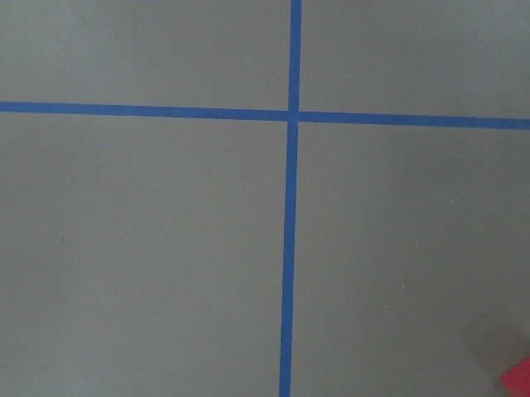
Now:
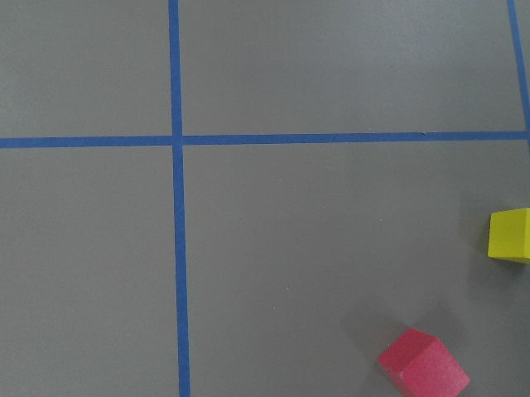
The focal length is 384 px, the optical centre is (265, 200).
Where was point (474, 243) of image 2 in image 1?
out of view
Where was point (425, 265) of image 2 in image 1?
out of view
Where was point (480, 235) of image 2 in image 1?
out of view
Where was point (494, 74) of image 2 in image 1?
out of view
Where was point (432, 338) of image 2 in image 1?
out of view
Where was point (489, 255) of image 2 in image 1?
out of view
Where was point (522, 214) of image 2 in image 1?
out of view
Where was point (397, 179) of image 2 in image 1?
out of view
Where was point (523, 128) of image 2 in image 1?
out of view
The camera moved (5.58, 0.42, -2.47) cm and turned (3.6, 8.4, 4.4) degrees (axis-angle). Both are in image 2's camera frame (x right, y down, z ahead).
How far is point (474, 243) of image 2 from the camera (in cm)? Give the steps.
In image 1: out of view, so can't triangulate
Estimated depth ≈ 41.2 cm
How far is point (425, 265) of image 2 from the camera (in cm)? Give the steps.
In image 1: out of view, so can't triangulate
Estimated depth ≈ 40.2 cm
